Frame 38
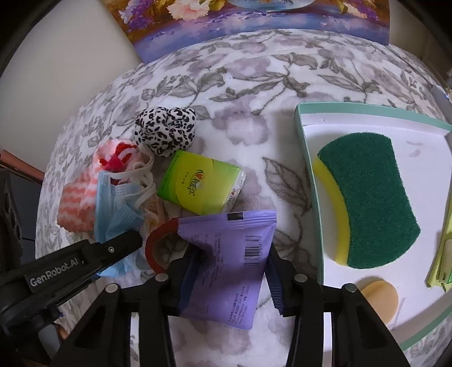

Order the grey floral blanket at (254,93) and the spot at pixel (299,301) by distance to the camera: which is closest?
spot at pixel (299,301)
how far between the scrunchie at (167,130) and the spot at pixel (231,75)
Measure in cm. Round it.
12
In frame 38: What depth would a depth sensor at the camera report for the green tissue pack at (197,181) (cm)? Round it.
13
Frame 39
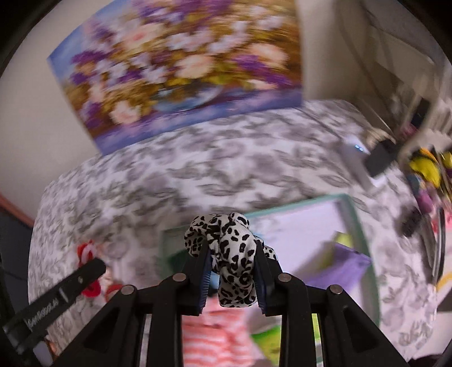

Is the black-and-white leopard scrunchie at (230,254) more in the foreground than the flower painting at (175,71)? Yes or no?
Yes.
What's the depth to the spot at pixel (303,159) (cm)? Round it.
29
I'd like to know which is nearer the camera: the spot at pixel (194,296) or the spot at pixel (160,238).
spot at pixel (194,296)
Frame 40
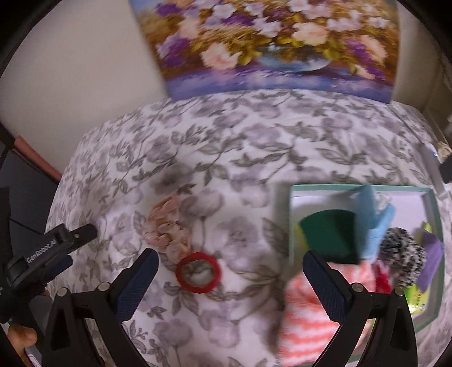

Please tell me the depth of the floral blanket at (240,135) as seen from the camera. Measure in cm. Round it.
27
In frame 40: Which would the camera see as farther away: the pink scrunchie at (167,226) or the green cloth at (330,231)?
pink scrunchie
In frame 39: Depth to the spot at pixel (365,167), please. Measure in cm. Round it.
24
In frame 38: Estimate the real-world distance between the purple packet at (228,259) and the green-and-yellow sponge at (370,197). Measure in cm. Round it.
10
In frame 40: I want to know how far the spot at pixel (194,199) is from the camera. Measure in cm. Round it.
25
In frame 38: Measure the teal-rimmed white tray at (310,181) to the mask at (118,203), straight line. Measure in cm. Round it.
15
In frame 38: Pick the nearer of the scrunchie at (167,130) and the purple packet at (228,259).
purple packet
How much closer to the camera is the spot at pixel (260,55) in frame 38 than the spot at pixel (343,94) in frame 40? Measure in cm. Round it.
10
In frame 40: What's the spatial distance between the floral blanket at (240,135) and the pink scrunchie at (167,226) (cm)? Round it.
18
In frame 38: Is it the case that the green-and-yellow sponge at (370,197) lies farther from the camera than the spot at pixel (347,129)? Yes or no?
No.
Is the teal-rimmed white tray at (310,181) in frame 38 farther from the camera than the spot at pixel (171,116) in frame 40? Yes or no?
No.
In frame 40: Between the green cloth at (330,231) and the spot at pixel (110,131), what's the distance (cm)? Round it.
60
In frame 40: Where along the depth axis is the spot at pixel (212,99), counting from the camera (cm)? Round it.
35
